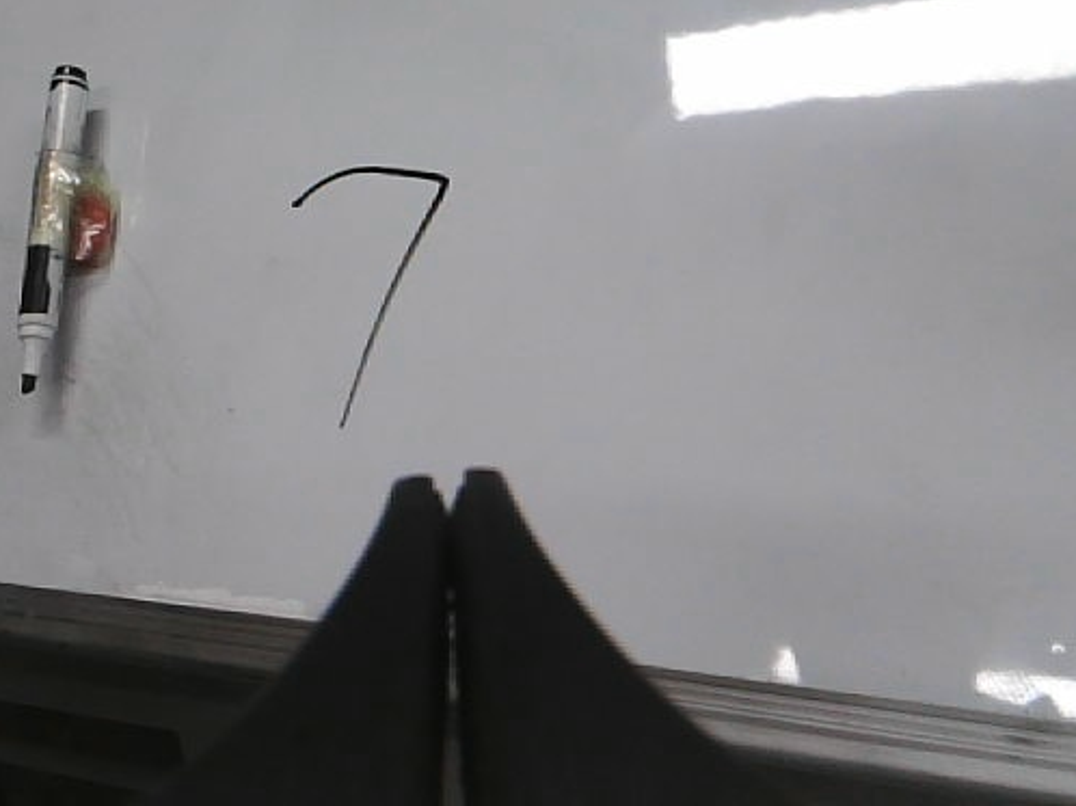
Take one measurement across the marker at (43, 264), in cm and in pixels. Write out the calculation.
Actual size: about 13.7 cm
Edges: (26, 392), (72, 65)
Size in the image = sqrt((72 - 26)^2 + (392 - 65)^2) = 330 px
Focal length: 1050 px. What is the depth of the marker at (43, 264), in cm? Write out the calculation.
Depth = focal length * actual size / size in the image = 1050 * 13.7 / 330 = 43.6 cm
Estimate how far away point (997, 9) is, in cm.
32.7
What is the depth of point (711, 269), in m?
0.34
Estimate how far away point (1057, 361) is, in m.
0.29
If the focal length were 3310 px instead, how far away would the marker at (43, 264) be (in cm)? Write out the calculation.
Depth = focal length * actual size / size in the image = 3310 * 13.7 / 330 = 137.4 cm
